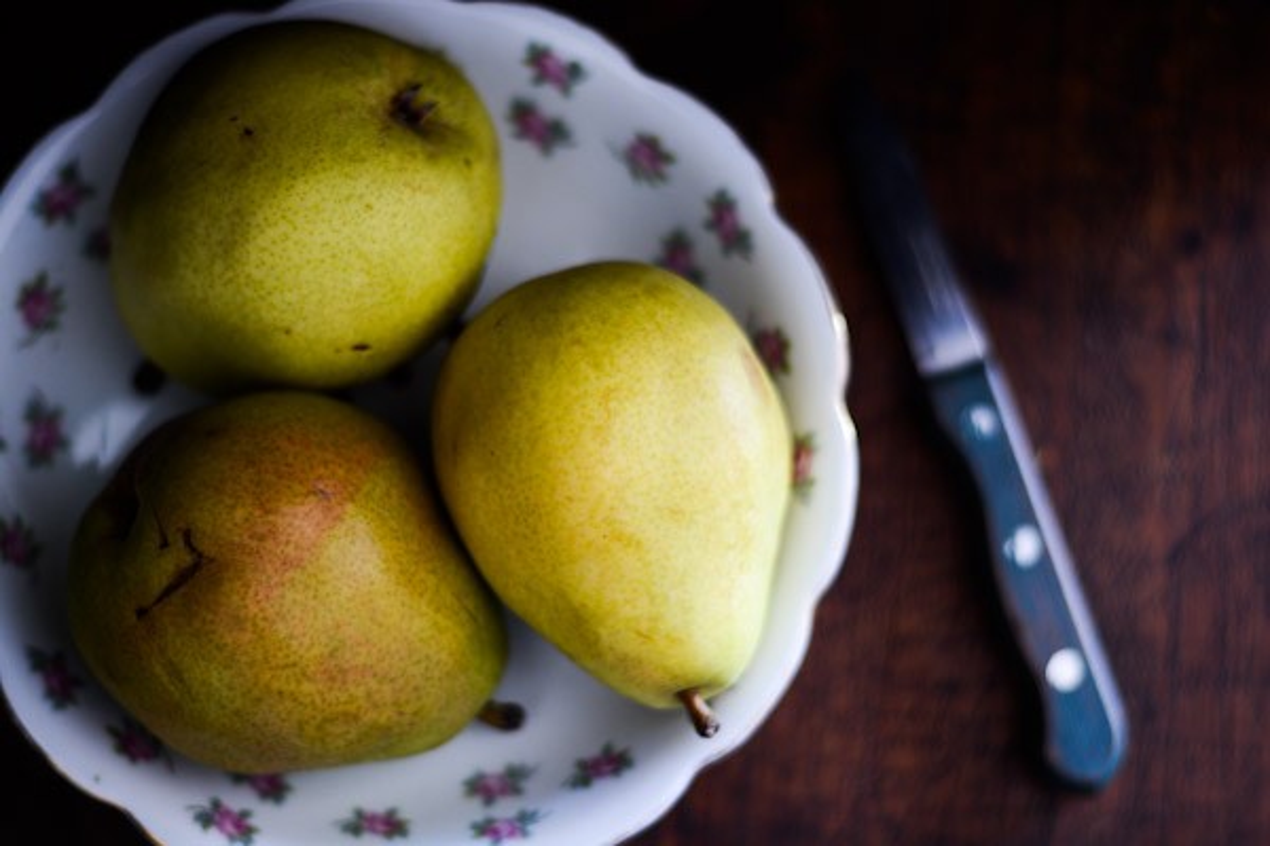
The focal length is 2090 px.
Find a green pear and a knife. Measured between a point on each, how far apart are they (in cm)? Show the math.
Green pear: pixel (619, 474), depth ≈ 44.9 cm
Knife: pixel (991, 449), depth ≈ 54.2 cm
Offset in the image plane ≈ 9.6 cm
Depth offset = 54.2 − 44.9 = 9.3 cm
Distance = √(offset in the image plane² + depth offset²) = √(9.6² + 9.3²) = 13.4 cm
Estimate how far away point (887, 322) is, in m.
0.551
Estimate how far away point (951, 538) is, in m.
0.551
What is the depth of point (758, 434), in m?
0.463
